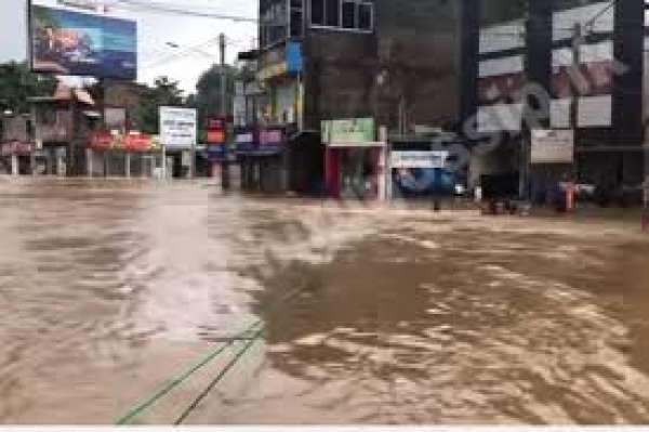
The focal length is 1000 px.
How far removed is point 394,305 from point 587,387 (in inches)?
196

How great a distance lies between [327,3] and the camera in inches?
2126

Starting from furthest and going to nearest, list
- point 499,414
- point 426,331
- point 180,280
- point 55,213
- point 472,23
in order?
point 472,23
point 55,213
point 180,280
point 426,331
point 499,414

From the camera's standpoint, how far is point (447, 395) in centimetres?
863

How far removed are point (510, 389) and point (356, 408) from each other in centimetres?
157

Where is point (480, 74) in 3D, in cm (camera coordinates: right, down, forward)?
(729, -661, 4672)

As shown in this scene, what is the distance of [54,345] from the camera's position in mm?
10633

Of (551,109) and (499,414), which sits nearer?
(499,414)

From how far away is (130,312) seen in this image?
42.3 feet

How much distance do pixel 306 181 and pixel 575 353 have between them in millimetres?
44862

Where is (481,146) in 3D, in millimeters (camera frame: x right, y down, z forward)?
(7394, -3252, 47062)

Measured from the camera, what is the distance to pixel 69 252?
796 inches

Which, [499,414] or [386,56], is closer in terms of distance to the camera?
[499,414]

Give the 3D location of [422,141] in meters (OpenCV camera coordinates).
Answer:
(4.75, -3.63, 48.66)

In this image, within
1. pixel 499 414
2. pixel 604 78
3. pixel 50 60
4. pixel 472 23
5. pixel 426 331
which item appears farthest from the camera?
pixel 50 60

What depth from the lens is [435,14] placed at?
55.0 metres

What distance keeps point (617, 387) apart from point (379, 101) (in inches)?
1815

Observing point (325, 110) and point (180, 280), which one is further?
point (325, 110)

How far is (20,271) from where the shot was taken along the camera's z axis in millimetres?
17016

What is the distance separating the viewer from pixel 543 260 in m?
20.0

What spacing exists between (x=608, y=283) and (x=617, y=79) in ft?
78.2

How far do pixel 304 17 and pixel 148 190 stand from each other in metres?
12.9

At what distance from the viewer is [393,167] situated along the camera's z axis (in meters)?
47.4
